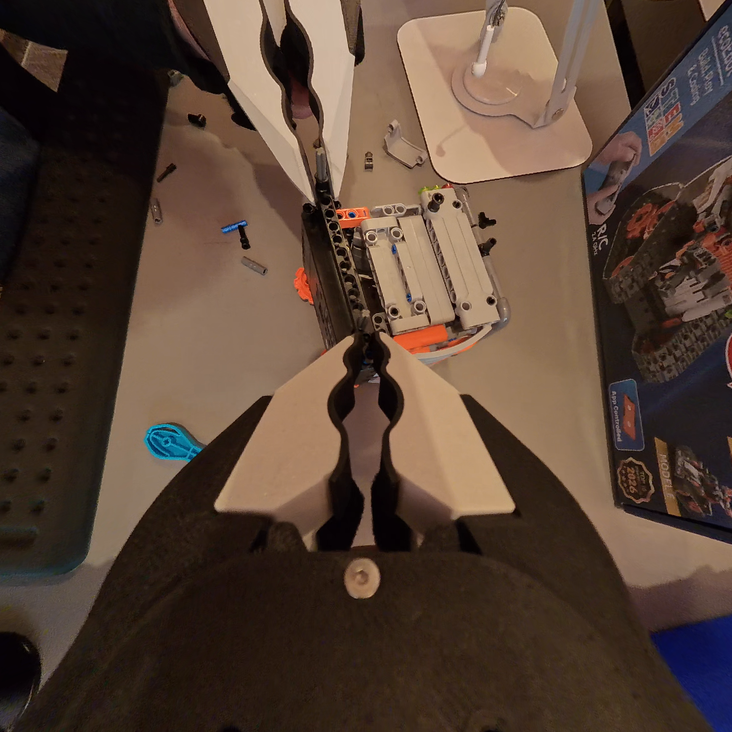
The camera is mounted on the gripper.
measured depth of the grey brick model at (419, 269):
18.1 cm
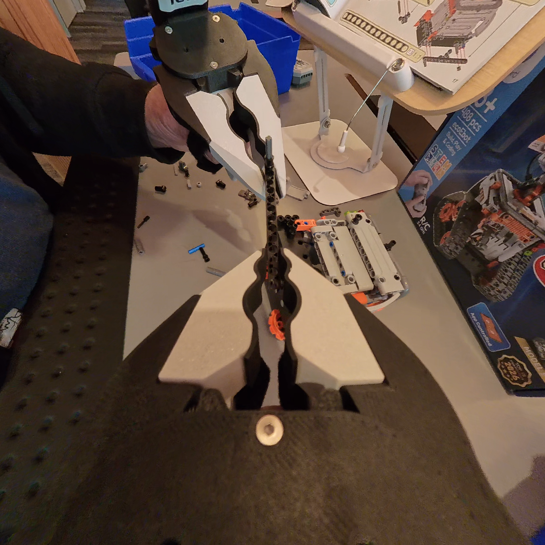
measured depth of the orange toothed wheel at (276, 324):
25.7 cm
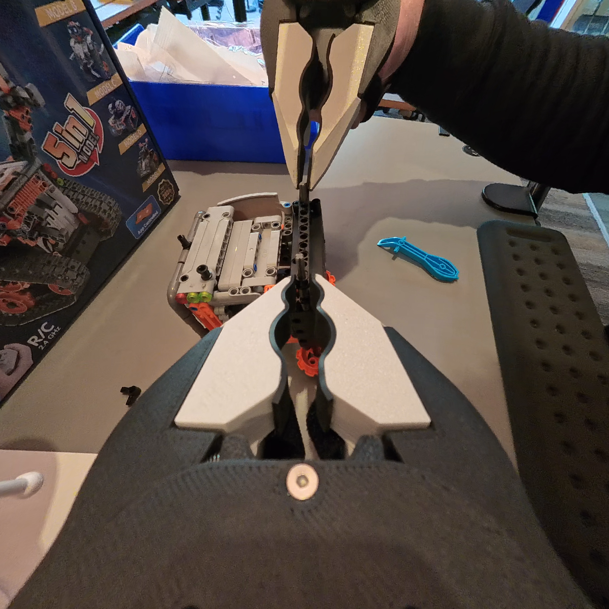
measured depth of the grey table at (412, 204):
36.4 cm
